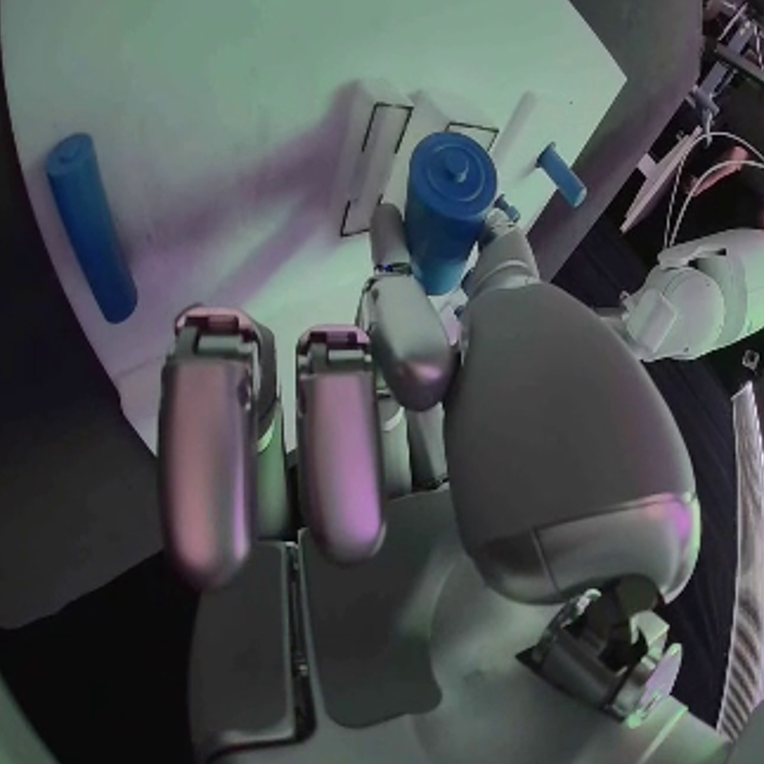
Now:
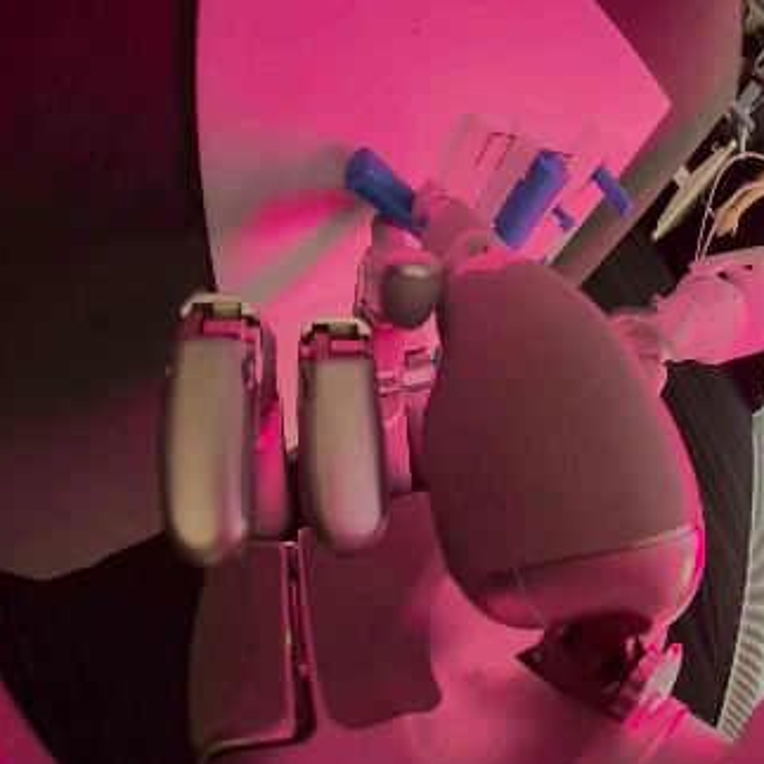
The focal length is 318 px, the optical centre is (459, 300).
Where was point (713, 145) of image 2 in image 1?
[677, 133]
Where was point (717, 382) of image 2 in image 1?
[697, 372]
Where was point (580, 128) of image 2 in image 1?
[515, 103]
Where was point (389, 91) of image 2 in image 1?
[228, 65]
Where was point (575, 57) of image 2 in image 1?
[493, 10]
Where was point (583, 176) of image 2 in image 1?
[524, 159]
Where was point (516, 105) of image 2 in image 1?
[418, 71]
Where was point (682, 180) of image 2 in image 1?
[648, 170]
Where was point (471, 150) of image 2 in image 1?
[358, 129]
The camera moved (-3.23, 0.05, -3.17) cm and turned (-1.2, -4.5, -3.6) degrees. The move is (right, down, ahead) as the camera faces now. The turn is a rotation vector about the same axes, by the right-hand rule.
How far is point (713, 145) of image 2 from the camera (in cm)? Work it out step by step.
Same point in image 1: (677, 133)
Lens distortion: too large to triangulate
Estimated depth ≈ 123.1 cm
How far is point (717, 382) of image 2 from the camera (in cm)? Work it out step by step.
Same point in image 1: (697, 372)
Lens distortion: too large to triangulate
Estimated depth ≈ 189.0 cm
